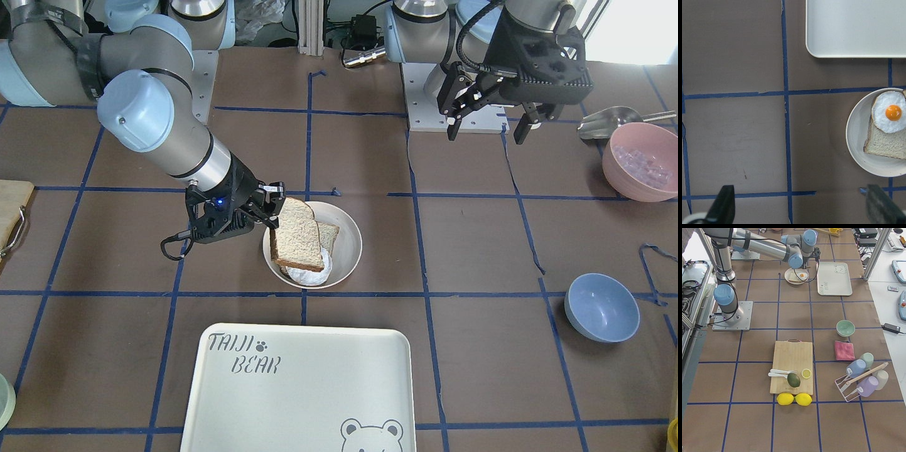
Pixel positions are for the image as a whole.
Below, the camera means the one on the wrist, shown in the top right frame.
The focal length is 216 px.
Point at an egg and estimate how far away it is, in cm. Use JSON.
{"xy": [890, 112], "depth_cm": 46.7}
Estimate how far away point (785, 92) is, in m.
0.496
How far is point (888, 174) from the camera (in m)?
0.491
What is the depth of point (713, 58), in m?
0.490
